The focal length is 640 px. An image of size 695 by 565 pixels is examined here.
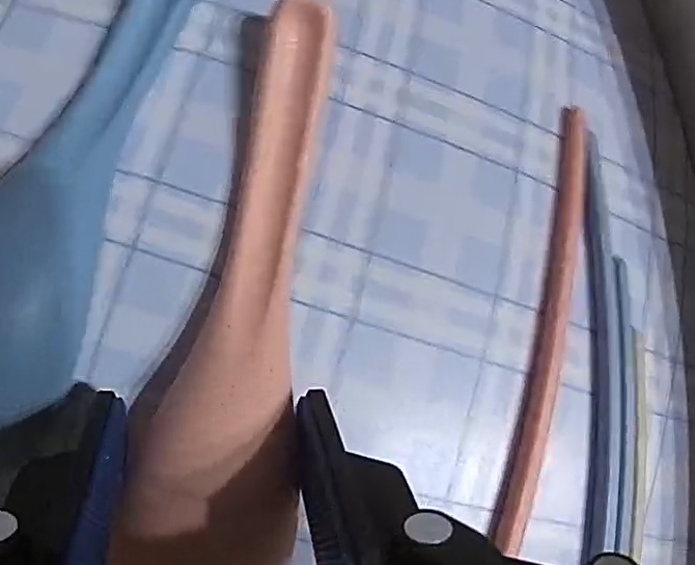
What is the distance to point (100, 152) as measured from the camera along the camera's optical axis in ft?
0.43

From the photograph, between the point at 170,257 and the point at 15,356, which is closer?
the point at 15,356

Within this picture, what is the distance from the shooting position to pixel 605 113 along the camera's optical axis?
18.1cm

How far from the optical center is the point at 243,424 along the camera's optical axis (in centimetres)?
12.3

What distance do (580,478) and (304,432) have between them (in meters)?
0.09

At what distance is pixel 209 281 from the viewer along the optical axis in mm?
137

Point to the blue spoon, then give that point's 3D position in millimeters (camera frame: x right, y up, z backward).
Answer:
(45, 227), at (-60, 11, -116)

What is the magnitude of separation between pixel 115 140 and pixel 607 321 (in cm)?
13.3

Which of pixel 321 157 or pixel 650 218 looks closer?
pixel 321 157

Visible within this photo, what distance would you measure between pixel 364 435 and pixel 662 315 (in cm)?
9.9

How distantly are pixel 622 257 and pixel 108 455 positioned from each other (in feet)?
0.48

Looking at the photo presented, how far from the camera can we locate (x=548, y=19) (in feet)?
0.59

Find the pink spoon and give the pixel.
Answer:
(242, 342)

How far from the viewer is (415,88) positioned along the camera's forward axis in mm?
161

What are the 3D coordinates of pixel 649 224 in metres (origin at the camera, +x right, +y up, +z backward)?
(0.093, 0.016, -0.179)

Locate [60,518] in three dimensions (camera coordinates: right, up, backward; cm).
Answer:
(-3.8, -3.3, -7.7)

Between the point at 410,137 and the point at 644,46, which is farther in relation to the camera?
the point at 644,46

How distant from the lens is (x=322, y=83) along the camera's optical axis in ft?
0.48

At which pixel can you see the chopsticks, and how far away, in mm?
[557, 311], 160 mm

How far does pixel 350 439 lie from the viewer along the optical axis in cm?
14.1
